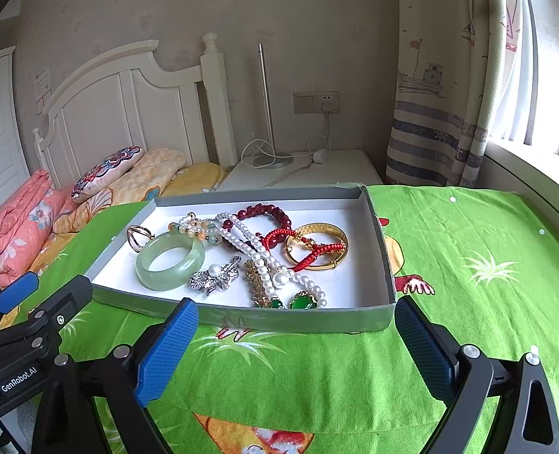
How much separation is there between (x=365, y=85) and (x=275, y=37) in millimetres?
393

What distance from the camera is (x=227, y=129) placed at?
36.09 inches

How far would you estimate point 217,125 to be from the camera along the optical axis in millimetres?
906

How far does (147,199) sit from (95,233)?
0.459 metres

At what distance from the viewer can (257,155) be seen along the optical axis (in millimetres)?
956

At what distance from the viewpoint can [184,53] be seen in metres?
0.786

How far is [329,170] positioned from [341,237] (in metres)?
0.581

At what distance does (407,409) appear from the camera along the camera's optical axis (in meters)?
0.102

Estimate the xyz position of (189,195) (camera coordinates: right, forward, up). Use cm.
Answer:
(-12.3, 31.6, 4.3)

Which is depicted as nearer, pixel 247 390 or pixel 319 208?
pixel 247 390

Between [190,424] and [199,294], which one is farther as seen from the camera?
[199,294]

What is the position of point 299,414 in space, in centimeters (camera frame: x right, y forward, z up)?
(0.9, 11.4, -11.0)

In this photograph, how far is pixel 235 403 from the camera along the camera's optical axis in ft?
0.405

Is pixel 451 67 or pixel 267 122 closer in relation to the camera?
pixel 451 67

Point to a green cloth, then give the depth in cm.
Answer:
(455, 248), 20.5 cm

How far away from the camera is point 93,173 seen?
0.727 m

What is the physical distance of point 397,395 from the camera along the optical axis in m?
0.111

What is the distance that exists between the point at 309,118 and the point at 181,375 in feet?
3.108
